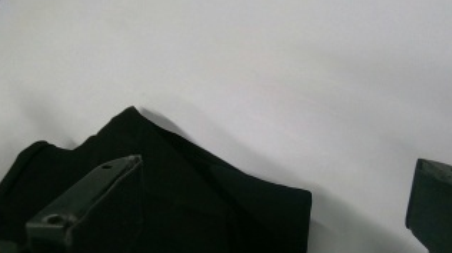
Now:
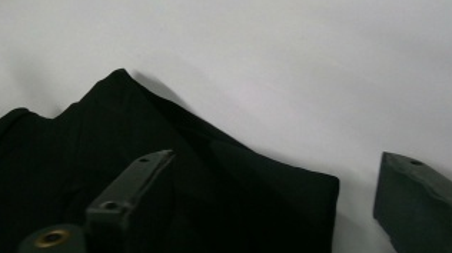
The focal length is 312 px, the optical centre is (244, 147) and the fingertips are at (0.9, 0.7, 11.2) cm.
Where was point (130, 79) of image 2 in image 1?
[140, 115]
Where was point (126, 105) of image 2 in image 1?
[139, 137]
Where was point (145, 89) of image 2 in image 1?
[153, 123]
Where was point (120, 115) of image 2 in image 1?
[131, 145]
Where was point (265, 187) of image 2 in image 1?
[258, 203]
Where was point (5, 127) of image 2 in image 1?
[28, 157]
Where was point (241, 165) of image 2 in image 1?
[238, 186]
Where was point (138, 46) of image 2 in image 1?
[142, 86]
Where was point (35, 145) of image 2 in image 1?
[53, 174]
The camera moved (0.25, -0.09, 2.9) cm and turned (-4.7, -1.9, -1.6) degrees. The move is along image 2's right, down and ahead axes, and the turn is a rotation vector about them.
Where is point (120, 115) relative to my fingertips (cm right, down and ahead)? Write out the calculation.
Same point in image 1: (131, 145)
Lens distortion: small
Corrected for the turn = (131, 145) rotated by (4.7, 1.9, 1.6) degrees = (143, 117)
Disparity in x = 143 - 120 = 23 px
Pixels from centre = 143 - 244 = -101 px
Depth = (focal length * move right - pixels from centre * move ahead) / disparity = (312 * 0.25 - (-101) * 2.9) / 23 = (78 - (-292.9)) / 23 = 370.9 / 23 = 16.1 cm
Right of the camera = (x - centre x) * depth / focal length = (120 - 244) * 16.1 / 312 = -6.4 cm
Down from the camera = (y - centre y) * depth / focal length = (115 - 147) * 16.1 / 312 = -1.7 cm
Offset = (right, down, depth) - fingertips = (-6.4, -1.7, 16.1) - (0.9, 0.7, 11.2) = (-7.3, -2.4, 4.9) cm
Would closing now pinch that exact spot? no
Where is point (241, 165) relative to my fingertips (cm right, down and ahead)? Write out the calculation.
Same point in image 1: (238, 186)
Lens distortion: small
Corrected for the turn = (238, 186) rotated by (4.7, 1.9, 1.6) degrees = (248, 160)
Disparity in x = 248 - 241 = 7 px, too small to triangulate
Depth ≈ 11.6 cm
Right of the camera = (x - centre x) * depth / focal length = (241 - 244) * 11.6 / 312 = -0.1 cm
Down from the camera = (y - centre y) * depth / focal length = (165 - 147) * 11.6 / 312 = 0.7 cm
Offset = (right, down, depth) - fingertips = (-0.1, 0.7, 11.6) - (0.9, 0.7, 11.2) = (-1.0, 0.0, 0.4) cm
Would closing now pinch that exact spot? yes
